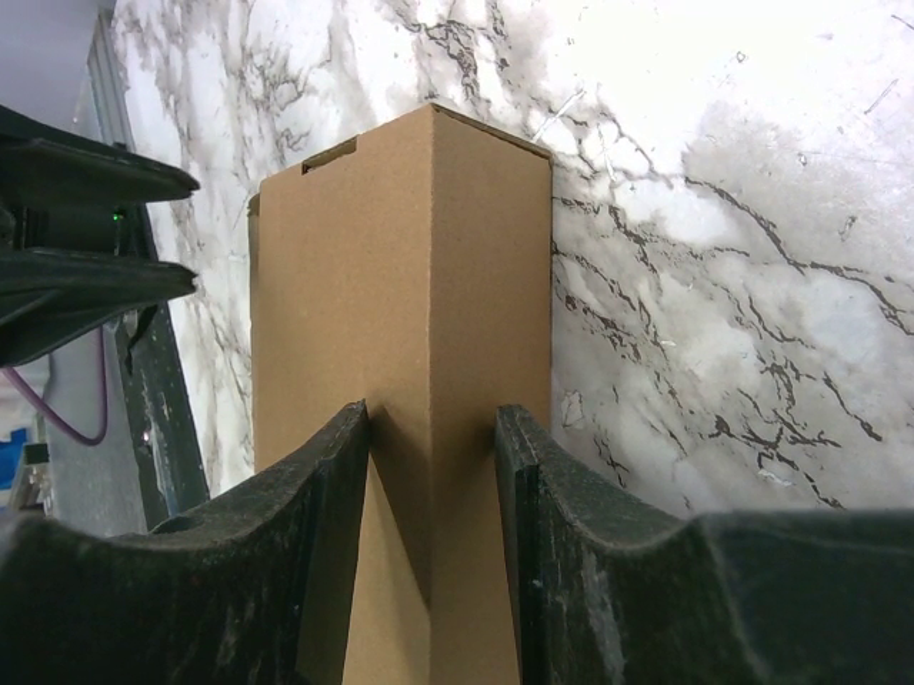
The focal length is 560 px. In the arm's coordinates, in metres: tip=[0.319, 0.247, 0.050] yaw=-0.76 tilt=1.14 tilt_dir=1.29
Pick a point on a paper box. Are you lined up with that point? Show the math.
Paper box: at (402, 286)
Where the gripper would land if lowered vertically: (434, 414)
Gap right in the image ~ 0.002 m
Gap up in the image ~ 0.032 m
Image right, in the arm's axes = (cos(yaw), sin(yaw)) = (cos(-0.76), sin(-0.76)) = (0.725, -0.689)
Image up, in the arm's axes = (-sin(yaw), cos(yaw)) = (0.689, 0.725)
Move = gap right * image right + gap up * image up = 0.002 * (0.725, -0.689) + 0.032 * (0.689, 0.725) = (0.023, 0.022) m
Goal = tip + move = (0.319, 0.247) + (0.023, 0.022) = (0.342, 0.269) m
Distance to move = sqrt(0.023**2 + 0.022**2) = 0.032 m
Lined up (within 0.02 m)? 0.032 >= 0.02, so no
